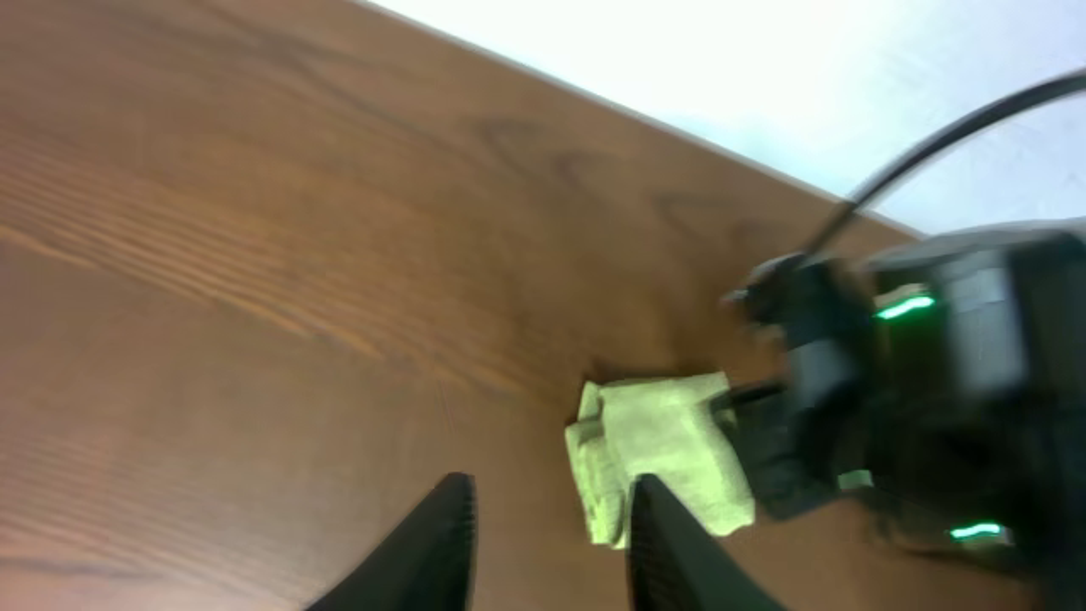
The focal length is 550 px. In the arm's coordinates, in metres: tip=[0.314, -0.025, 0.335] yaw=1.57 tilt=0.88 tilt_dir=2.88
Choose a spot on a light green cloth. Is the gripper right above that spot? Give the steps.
Light green cloth: pixel (642, 431)
Spot straight below the gripper: (400, 521)
Gap right in the image ≈ 0.190 m
Gap up in the image ≈ 0.072 m
Image right, in the arm's axes = (cos(yaw), sin(yaw)) = (cos(1.57), sin(1.57)) = (0.001, 1.000)
Image up, in the arm's axes = (-sin(yaw), cos(yaw)) = (-1.000, 0.001)
Move = gap right × image right + gap up × image up = 0.190 × (0.001, 1.000) + 0.072 × (-1.000, 0.001) = (-0.072, 0.190) m
Target = tip + move = (0.314, -0.025) + (-0.072, 0.190) = (0.242, 0.165) m
Length of the move = √((-0.072)² + 0.190²) = 0.203 m
Lined up (within 0.02 m)? 0.203 ≥ 0.02, so no
